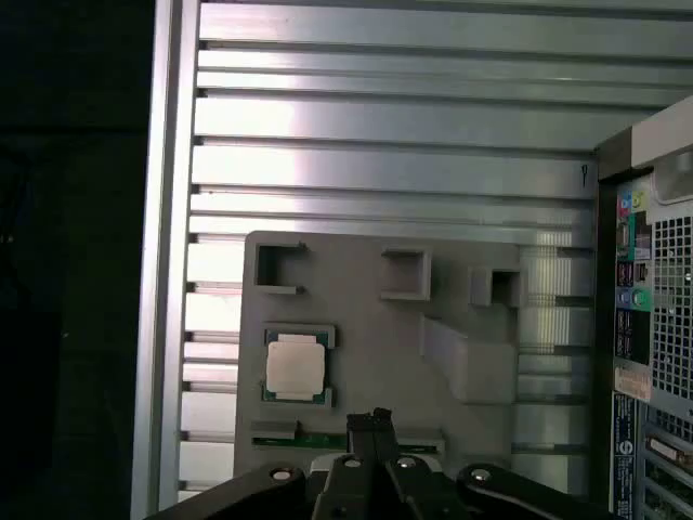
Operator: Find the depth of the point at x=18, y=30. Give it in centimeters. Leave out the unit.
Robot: 118.5
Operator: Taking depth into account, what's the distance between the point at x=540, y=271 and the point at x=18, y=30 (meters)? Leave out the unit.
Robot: 1.505
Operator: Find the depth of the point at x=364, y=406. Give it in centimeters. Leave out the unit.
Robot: 33.8
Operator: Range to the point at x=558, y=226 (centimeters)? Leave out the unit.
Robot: 34.8
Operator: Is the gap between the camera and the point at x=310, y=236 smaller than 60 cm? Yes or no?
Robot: Yes
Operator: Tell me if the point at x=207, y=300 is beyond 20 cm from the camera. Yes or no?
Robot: Yes
